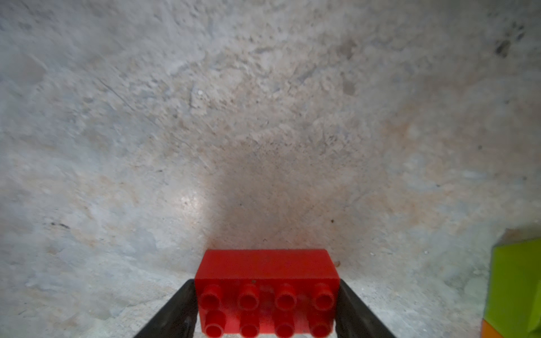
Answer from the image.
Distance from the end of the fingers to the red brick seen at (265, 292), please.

0.5 inches

